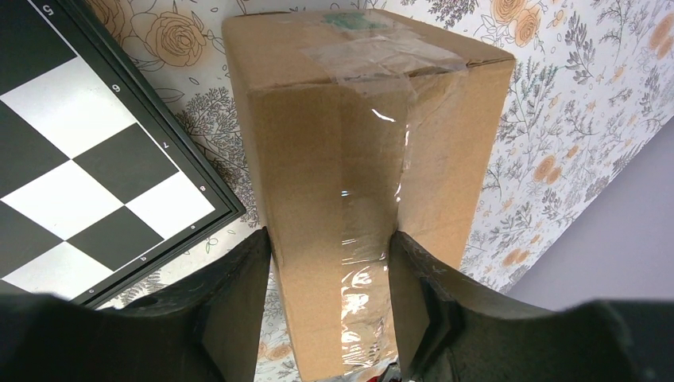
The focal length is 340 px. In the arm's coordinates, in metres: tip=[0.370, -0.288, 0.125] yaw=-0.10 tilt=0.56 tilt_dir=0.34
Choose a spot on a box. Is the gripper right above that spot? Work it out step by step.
Box: pixel (370, 91)
Spot straight below the gripper: (333, 237)
Gap right in the image ~ 0.006 m
Gap up in the image ~ 0.069 m
Image right, in the arm's axes = (cos(yaw), sin(yaw)) = (cos(-0.10), sin(-0.10)) = (0.995, -0.100)
Image up, in the arm's axes = (-sin(yaw), cos(yaw)) = (0.100, 0.995)
Move = gap right * image right + gap up * image up = 0.006 * (0.995, -0.100) + 0.069 * (0.100, 0.995) = (0.013, 0.068) m
Goal = tip + move = (0.370, -0.288) + (0.013, 0.068) = (0.383, -0.220) m
Distance to move = sqrt(0.013**2 + 0.068**2) = 0.069 m
Lined up (within 0.02 m)? 0.069 >= 0.02, so no
